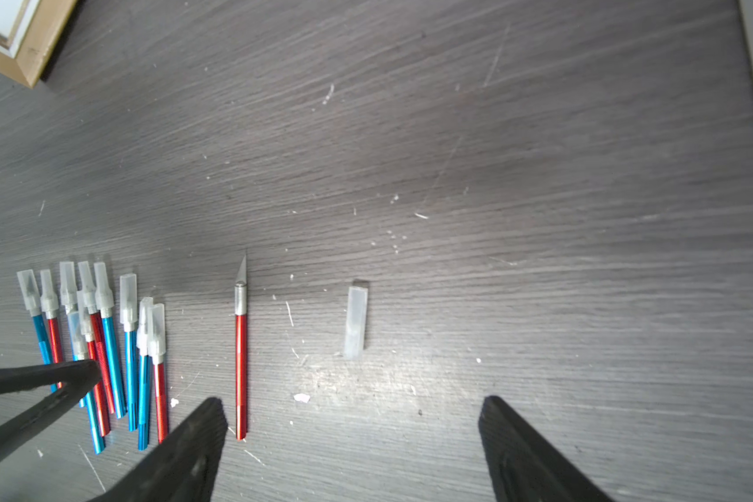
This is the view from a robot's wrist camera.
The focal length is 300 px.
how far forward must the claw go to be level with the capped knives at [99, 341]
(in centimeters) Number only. 14.7
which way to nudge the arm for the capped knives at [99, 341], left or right left
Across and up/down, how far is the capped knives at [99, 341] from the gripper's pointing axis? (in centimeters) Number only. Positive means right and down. (-24.8, 11.7)
